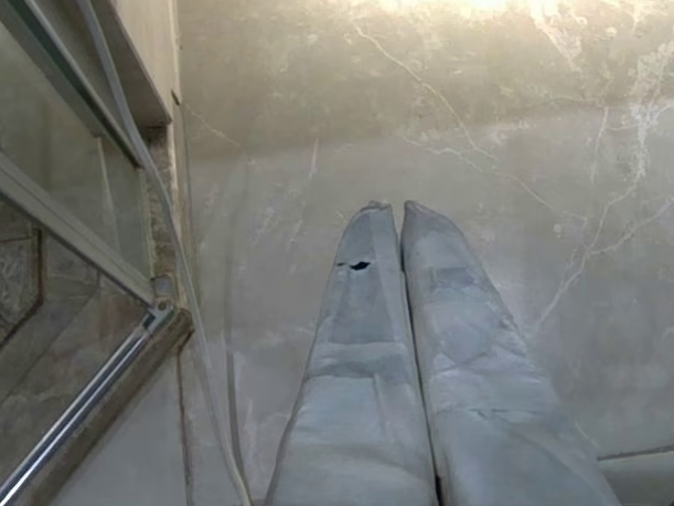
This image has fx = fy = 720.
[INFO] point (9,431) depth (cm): 54.5
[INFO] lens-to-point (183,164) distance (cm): 65.7
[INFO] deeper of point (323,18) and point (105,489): point (323,18)
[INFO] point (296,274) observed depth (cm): 64.1
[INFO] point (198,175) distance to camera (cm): 66.8
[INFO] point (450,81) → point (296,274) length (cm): 24.4
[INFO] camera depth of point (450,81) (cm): 69.9
